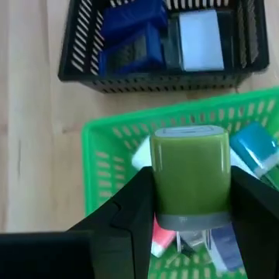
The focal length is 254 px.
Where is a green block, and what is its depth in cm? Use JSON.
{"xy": [189, 177], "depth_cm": 8.7}
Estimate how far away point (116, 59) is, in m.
0.229
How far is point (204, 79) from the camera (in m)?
0.192
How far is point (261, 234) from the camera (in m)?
0.072
